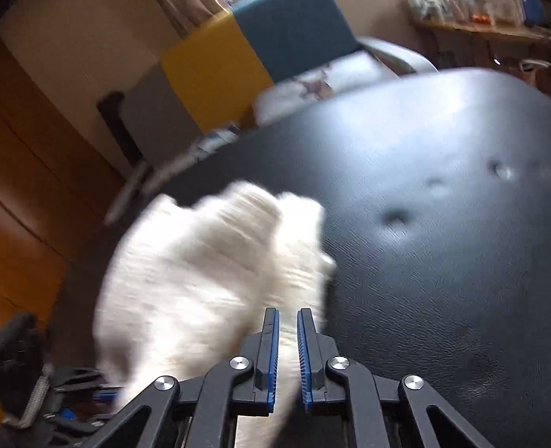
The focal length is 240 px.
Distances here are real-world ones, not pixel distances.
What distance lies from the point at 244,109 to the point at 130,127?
64.9 centimetres

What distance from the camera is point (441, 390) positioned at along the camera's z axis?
9.0 cm

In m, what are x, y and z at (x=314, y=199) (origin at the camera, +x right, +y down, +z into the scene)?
(0.040, -0.026, 0.249)

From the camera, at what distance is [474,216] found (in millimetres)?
145

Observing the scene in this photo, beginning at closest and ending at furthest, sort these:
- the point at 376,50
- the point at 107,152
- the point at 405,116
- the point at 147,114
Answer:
the point at 405,116 < the point at 376,50 < the point at 147,114 < the point at 107,152

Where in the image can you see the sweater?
(205, 269)

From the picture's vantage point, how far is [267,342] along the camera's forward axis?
85 millimetres

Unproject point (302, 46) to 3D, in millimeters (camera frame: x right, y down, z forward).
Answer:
(95, -695, 758)

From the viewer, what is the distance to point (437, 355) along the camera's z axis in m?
0.11

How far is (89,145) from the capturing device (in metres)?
1.30

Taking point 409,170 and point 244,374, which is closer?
point 244,374

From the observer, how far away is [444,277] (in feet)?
0.44

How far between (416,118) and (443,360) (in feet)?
0.90

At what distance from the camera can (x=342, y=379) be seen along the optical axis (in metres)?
0.06

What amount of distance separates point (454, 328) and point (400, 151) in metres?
0.19

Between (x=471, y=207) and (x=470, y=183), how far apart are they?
3.0cm

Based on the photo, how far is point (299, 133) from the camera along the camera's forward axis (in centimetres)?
36.3

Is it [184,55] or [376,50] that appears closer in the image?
[376,50]
